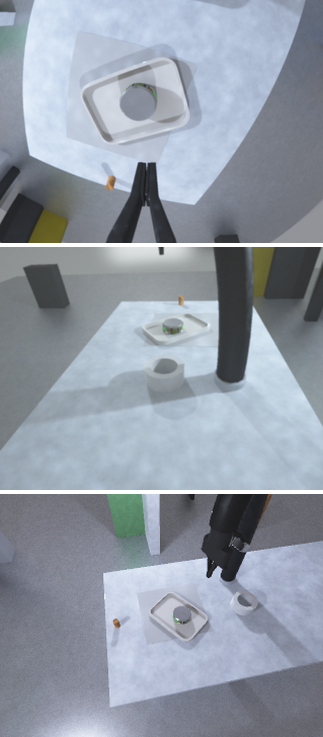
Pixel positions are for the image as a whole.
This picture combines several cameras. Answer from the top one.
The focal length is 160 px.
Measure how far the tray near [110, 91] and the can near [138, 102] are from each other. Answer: 8.2 cm
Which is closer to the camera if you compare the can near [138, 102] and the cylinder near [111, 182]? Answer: the can
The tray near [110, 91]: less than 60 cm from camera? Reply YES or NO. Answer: YES
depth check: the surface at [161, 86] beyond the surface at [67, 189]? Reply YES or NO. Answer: NO
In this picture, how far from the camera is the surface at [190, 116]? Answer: 41.7 cm
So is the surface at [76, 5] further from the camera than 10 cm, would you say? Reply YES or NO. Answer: YES
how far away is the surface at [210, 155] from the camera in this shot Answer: 47.9 cm
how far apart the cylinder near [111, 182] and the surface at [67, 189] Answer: 173.3 cm
